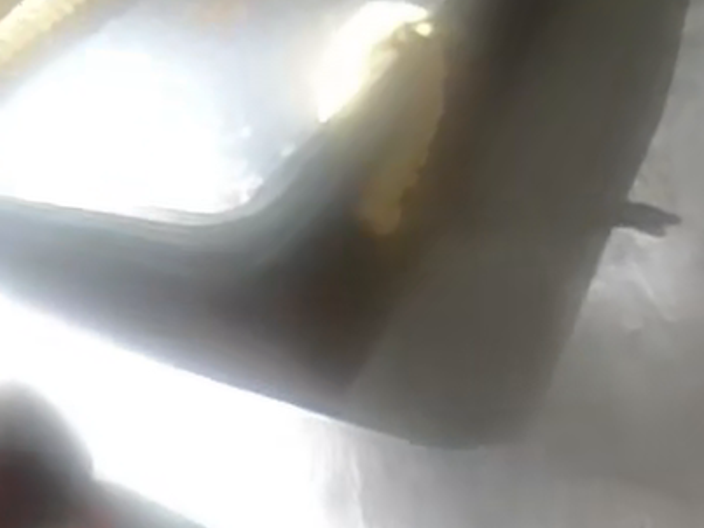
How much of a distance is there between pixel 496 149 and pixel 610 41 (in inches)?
5.08

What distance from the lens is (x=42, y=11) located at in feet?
3.338

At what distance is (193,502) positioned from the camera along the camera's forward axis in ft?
2.118

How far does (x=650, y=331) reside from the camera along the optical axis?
71.6 cm

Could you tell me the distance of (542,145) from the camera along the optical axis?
0.860m

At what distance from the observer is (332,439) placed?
2.219 feet

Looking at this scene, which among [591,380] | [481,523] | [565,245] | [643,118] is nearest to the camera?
[481,523]

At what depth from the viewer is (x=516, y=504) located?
2.075 ft

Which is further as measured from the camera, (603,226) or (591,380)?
(603,226)

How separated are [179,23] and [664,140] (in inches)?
15.33

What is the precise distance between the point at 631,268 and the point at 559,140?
13.6cm

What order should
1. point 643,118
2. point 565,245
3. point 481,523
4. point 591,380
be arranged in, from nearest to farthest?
point 481,523, point 591,380, point 565,245, point 643,118

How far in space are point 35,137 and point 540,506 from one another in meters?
0.489

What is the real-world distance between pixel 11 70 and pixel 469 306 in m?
0.437

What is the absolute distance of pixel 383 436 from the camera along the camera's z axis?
0.676m

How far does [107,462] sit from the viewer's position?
2.161ft

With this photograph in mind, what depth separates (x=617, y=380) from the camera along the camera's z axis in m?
0.689

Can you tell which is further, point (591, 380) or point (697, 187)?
point (697, 187)

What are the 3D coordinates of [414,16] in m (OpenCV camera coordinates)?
(0.039, -0.154, 0.811)

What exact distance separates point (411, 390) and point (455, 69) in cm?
26.3

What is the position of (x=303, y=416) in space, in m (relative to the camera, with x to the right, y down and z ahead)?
(-0.026, 0.080, 0.688)

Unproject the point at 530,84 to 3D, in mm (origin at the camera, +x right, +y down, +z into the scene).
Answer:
(123, -124, 902)

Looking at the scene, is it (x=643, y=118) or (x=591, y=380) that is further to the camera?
(x=643, y=118)
